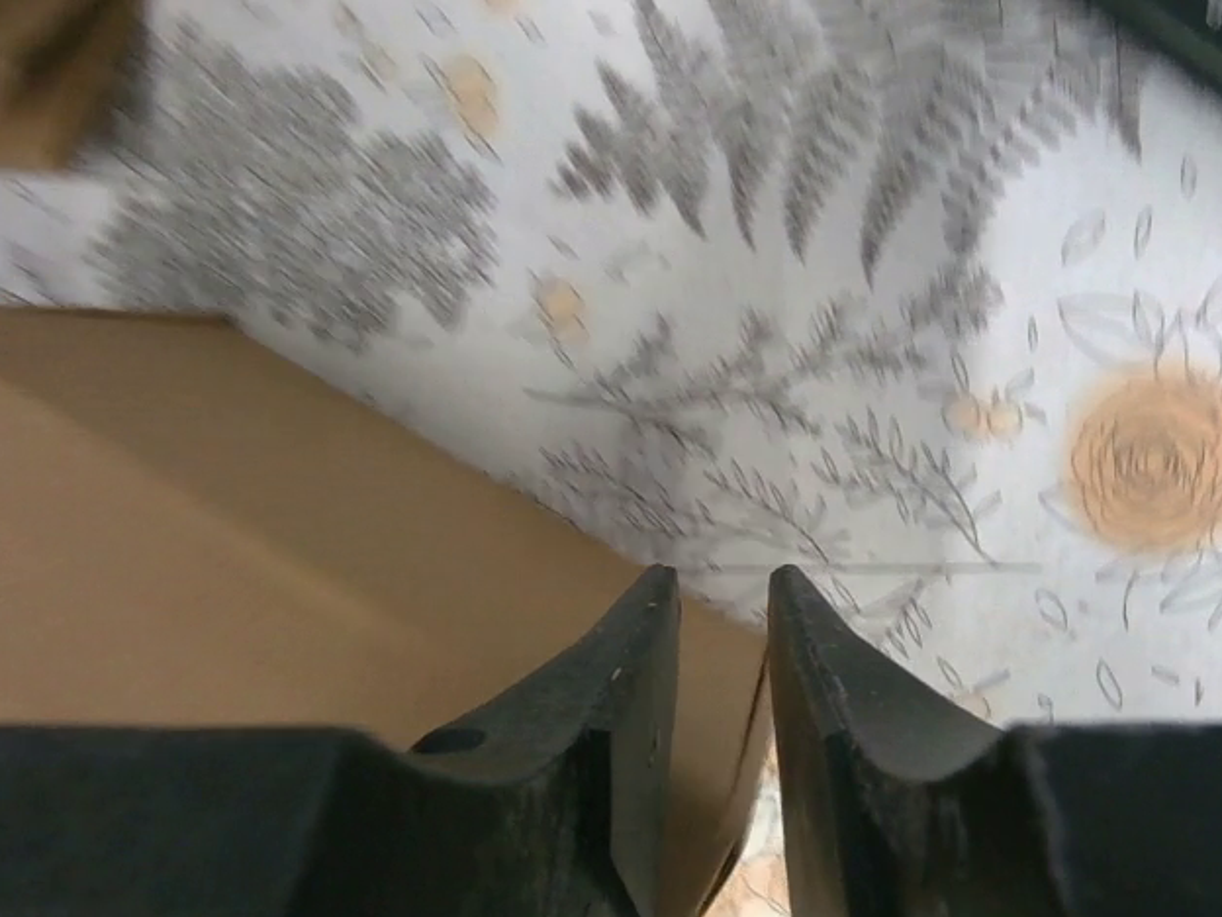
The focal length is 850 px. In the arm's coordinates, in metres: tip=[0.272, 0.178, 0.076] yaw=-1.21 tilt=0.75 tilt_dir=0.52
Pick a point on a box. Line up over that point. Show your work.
Box: pixel (190, 549)
Going straight down, the gripper lands at: (768, 513)
Gap right in the picture ≈ -0.096 m
Gap up in the picture ≈ 0.005 m (measured in the arm's xy plane; from this camera angle, the point appears below the landing spot)
Picture right, in the arm's axes = (cos(yaw), sin(yaw)) = (cos(-1.21), sin(-1.21)) = (0.353, -0.936)
Picture up, in the arm's axes = (-sin(yaw), cos(yaw)) = (0.936, 0.353)
Move = gap right × picture right + gap up × picture up = -0.096 × (0.353, -0.936) + 0.005 × (0.936, 0.353) = (-0.029, 0.092) m
Target = tip + move = (0.272, 0.178) + (-0.029, 0.092) = (0.243, 0.270) m
Distance to move = √((-0.029)² + 0.092²) = 0.096 m
Lined up already (within 0.02 m)? 0.096 ≥ 0.02, so no
